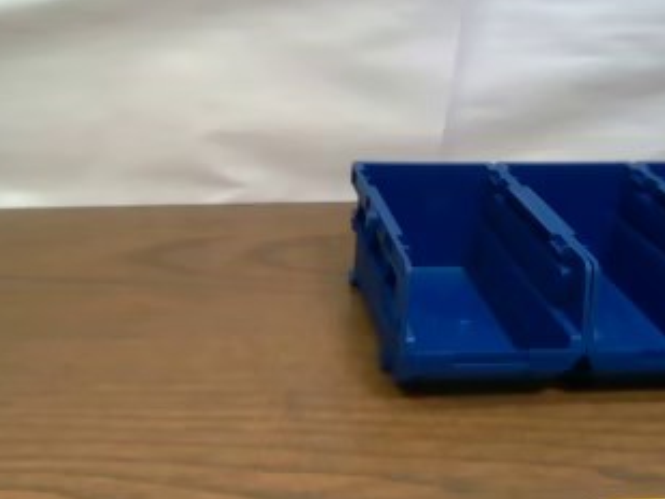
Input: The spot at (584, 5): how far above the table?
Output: 16.4 centimeters.
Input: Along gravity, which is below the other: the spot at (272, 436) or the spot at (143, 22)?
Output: The spot at (272, 436).
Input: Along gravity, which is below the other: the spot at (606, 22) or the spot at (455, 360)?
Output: The spot at (455, 360).
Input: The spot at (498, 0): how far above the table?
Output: 16.7 centimeters.
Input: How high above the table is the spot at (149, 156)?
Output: 4.7 centimeters.
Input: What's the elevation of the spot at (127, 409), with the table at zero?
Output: 0.0 centimeters.
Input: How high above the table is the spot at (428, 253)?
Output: 1.8 centimeters.
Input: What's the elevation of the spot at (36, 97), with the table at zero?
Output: 9.7 centimeters.
